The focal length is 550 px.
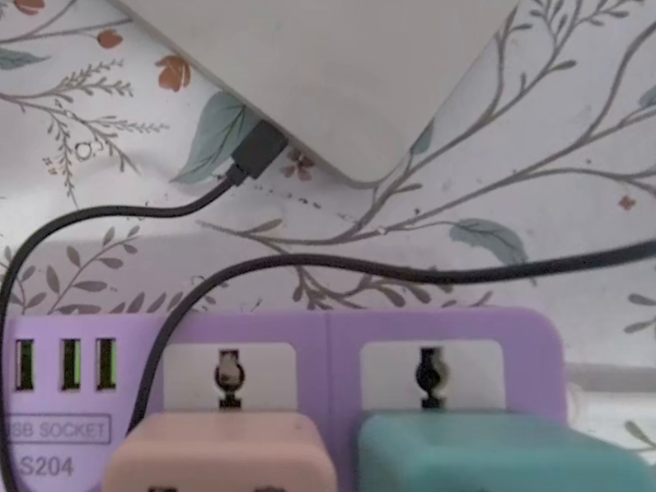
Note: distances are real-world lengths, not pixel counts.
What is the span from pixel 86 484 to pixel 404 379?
8.4 cm

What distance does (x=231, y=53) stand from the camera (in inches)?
6.59

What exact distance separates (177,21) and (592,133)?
130 millimetres

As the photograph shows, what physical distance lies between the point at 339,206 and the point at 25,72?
0.112 m

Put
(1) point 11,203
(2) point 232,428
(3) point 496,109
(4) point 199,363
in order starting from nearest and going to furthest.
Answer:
(2) point 232,428
(4) point 199,363
(1) point 11,203
(3) point 496,109

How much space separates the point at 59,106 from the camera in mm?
170

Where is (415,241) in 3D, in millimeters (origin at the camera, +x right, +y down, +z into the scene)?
(25, -1, 182)

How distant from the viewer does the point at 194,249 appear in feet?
0.560

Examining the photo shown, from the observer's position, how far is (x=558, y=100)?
0.195 meters

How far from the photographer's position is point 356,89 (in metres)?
0.170

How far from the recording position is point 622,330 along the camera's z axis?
187 millimetres

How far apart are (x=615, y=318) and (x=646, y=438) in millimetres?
33

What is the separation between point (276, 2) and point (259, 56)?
0.016 m

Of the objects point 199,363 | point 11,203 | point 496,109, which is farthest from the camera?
point 496,109

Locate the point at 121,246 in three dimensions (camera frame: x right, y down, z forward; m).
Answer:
(-0.066, 0.000, 0.167)

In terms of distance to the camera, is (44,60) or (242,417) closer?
(242,417)

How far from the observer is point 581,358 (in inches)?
7.25

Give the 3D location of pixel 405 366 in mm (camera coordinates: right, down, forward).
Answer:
(18, 28, 145)

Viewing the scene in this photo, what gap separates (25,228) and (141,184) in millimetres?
41

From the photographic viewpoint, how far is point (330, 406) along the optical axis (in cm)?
14.1

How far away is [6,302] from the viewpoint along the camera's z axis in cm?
14.5

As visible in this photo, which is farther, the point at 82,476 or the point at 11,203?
the point at 11,203

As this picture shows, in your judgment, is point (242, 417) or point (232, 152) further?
point (232, 152)
